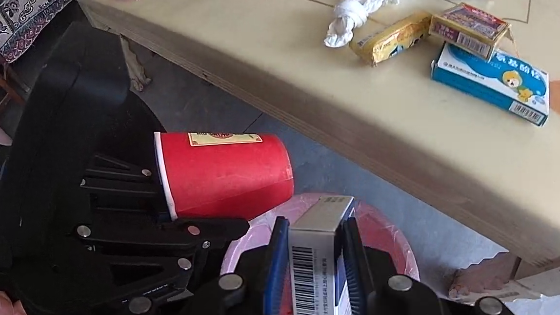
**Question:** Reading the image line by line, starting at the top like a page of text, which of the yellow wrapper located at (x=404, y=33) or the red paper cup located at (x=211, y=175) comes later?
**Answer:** the red paper cup

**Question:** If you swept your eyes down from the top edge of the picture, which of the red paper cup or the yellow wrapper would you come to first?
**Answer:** the yellow wrapper

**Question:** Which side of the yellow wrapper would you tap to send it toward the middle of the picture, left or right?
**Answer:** right

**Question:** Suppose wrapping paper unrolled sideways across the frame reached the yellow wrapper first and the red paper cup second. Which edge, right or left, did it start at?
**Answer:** right

